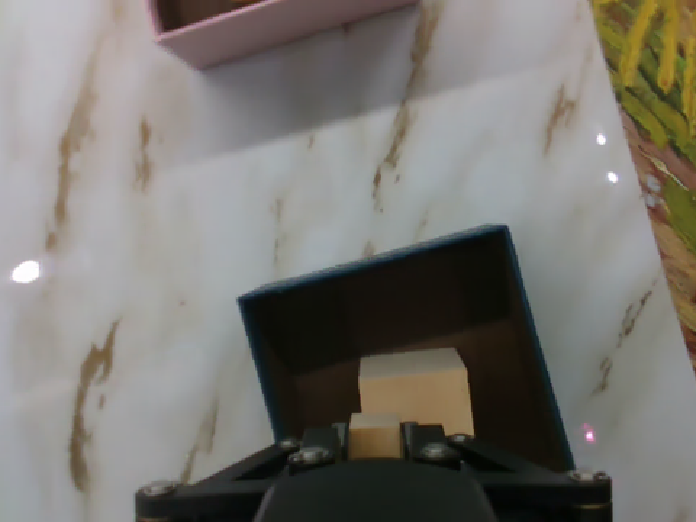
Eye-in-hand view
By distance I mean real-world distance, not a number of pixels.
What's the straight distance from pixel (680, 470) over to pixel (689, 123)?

about 215mm

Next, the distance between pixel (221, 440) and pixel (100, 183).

about 176mm

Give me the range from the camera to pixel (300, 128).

about 403mm

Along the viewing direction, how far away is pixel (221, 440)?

about 420mm

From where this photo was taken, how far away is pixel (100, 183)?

about 413mm

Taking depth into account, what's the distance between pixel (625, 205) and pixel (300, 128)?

about 205mm

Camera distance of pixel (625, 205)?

about 393mm

